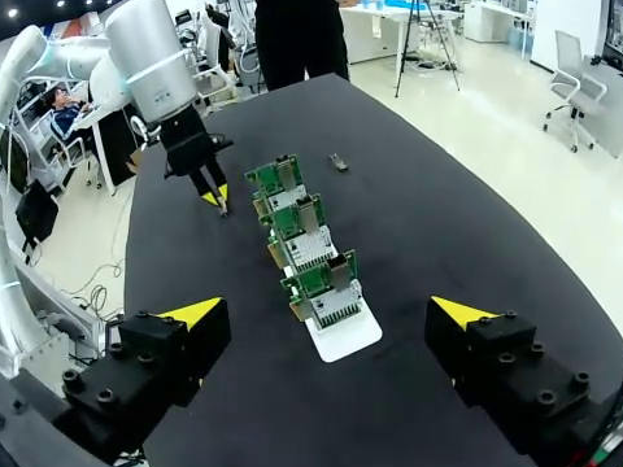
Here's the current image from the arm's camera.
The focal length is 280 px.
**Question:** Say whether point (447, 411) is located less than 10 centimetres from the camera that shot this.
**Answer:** No

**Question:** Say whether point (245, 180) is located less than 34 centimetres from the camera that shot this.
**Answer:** No

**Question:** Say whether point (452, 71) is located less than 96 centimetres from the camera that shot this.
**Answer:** No

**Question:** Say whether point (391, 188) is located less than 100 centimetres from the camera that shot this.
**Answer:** Yes

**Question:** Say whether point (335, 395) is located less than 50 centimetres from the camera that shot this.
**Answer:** Yes

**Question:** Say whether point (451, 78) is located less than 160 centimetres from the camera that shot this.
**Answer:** No

